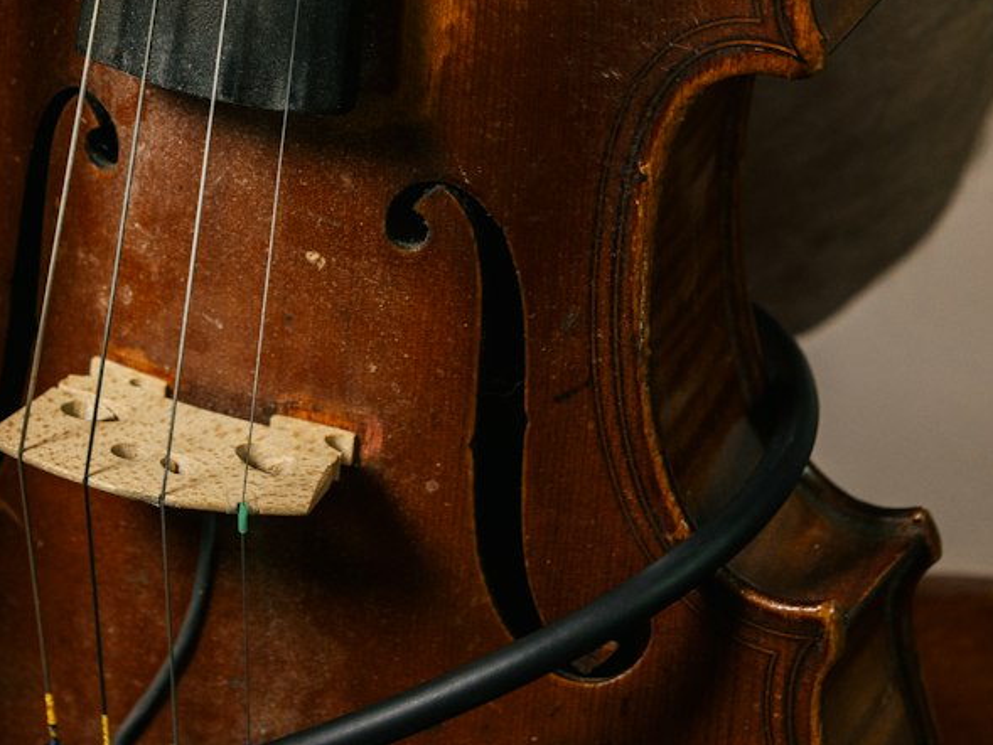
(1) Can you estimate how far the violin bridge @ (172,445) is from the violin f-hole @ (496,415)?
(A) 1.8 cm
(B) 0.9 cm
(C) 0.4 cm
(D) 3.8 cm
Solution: (D) 3.8 cm
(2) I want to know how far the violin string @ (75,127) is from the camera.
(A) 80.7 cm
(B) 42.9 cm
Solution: (B) 42.9 cm
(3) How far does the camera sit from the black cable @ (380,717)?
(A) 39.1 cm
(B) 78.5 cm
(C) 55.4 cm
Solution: (A) 39.1 cm
